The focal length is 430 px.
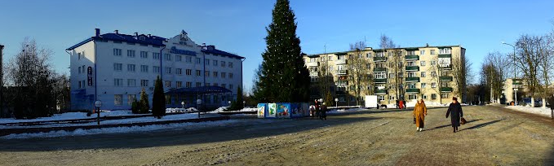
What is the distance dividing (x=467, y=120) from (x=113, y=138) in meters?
19.4

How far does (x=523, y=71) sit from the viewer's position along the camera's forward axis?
49.7 meters

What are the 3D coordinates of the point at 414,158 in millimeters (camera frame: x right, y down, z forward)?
(2999, 1654, 9567)

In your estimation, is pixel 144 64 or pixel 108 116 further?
pixel 144 64

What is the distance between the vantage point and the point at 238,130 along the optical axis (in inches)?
825

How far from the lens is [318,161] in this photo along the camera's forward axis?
9.57 meters

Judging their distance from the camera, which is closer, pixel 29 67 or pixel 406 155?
pixel 406 155

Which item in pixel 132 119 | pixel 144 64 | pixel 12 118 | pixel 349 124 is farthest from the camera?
pixel 144 64

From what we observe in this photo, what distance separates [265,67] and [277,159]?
1110 inches

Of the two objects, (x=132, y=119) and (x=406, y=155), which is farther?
(x=132, y=119)

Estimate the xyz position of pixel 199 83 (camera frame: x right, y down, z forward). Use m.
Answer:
(-13.36, 0.08, 74.63)

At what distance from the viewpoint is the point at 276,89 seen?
121 ft

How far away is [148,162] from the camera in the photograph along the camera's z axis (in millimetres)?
10028

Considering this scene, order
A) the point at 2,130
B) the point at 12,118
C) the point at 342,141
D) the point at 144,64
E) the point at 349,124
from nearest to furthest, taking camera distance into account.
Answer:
1. the point at 342,141
2. the point at 2,130
3. the point at 349,124
4. the point at 12,118
5. the point at 144,64

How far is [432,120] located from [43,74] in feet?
122

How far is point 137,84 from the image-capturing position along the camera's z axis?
64.1 metres

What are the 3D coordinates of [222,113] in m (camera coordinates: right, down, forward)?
(-5.40, 3.02, 42.77)

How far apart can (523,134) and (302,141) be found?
7765 millimetres

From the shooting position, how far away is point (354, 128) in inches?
790

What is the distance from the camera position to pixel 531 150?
1064cm

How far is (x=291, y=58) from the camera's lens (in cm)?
3743

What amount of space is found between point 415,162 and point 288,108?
2479cm

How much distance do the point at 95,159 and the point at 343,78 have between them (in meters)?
68.1
